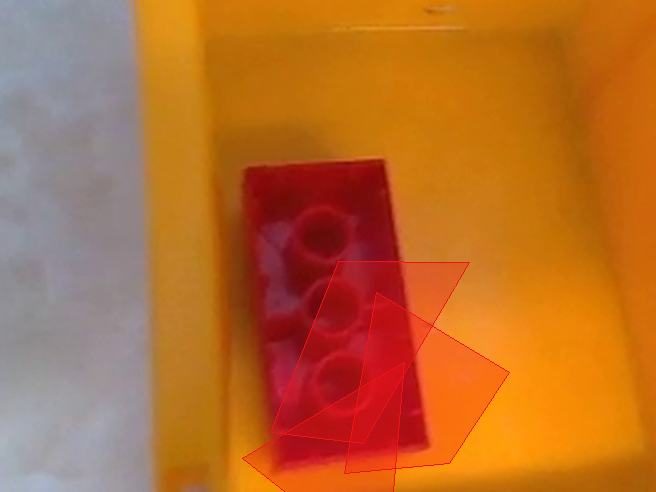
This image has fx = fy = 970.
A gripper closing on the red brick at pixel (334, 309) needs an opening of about 31 mm.
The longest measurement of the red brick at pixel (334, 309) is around 63 mm.
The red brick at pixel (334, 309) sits 202 mm from the camera.
